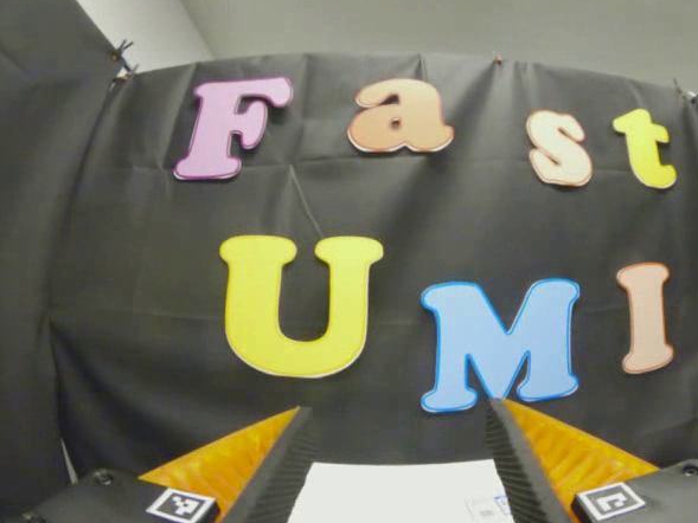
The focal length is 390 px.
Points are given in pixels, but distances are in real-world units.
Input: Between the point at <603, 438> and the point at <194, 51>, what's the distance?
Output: 309.3 cm
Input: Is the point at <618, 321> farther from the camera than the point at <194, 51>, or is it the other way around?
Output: The point at <194, 51>
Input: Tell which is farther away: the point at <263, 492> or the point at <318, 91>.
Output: The point at <318, 91>
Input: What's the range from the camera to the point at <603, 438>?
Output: 66.0 cm
